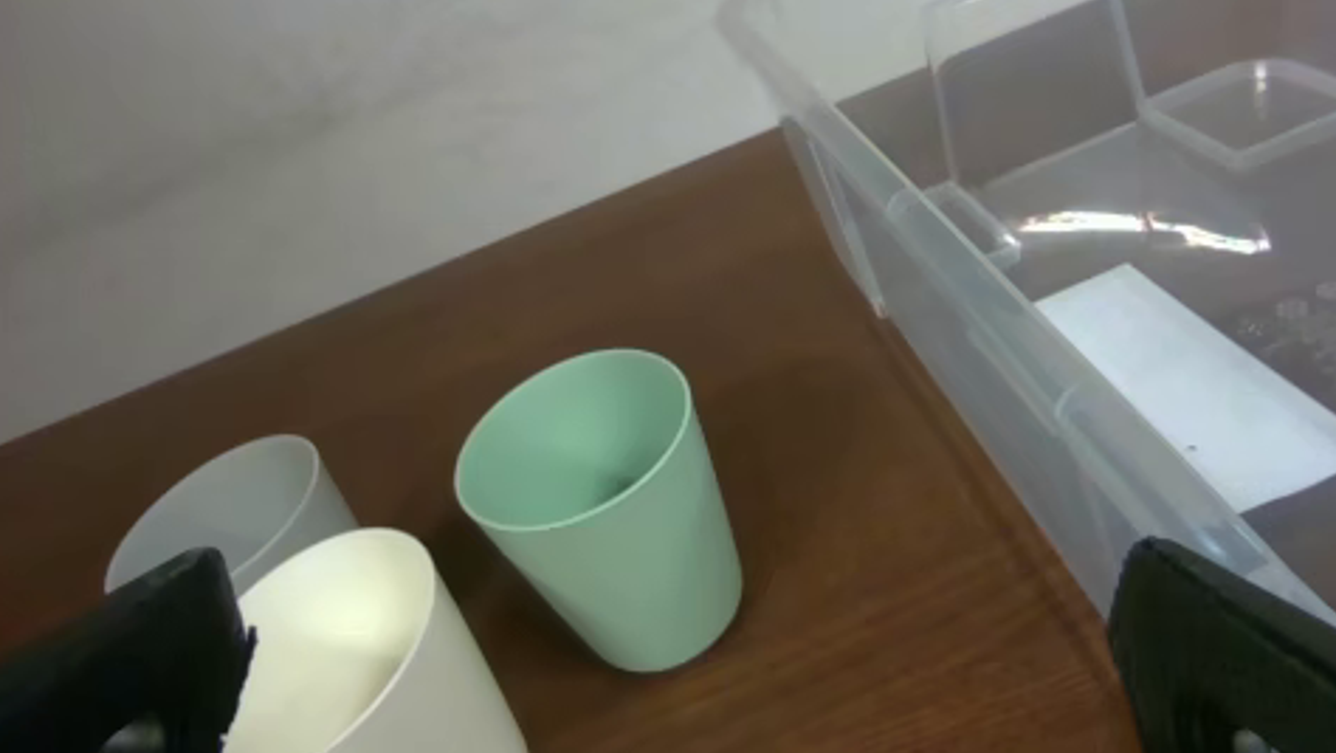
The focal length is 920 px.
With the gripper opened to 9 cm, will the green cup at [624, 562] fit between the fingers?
Yes
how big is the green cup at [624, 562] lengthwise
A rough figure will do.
10 cm
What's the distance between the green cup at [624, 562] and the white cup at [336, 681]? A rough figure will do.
11 cm
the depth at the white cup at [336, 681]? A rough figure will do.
28 cm
